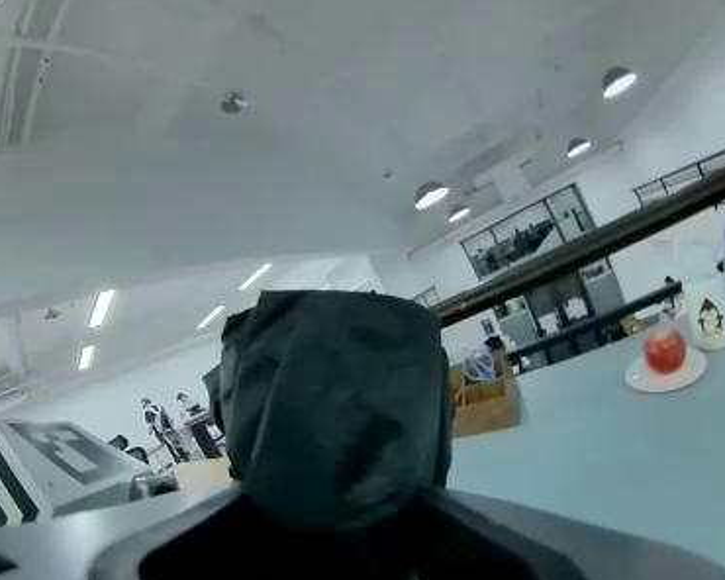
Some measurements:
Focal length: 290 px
- Camera-to-surface at (89, 494) range?
- 7 centimeters.
- How far is the surface at (326, 326) to the surface at (89, 494)?
- 12 centimeters.
- How far is it from the surface at (573, 477) over to the surface at (294, 151)?
- 378 centimeters.
- How far do you reckon the surface at (328, 194) is from the surface at (377, 130)?
- 112 centimeters.
- Is the surface at (294, 151) more than 200 centimeters from where the picture was taken? (Y/N)
- Y.
- The surface at (377, 130) closer than 290 centimeters to the lens? (Y/N)
- N.
- Between the surface at (328, 194) and the surface at (326, 326), which is nearer the lens?
- The surface at (326, 326).
- Is the surface at (573, 477) less than 66 centimeters out from the lens? (Y/N)
- Y.
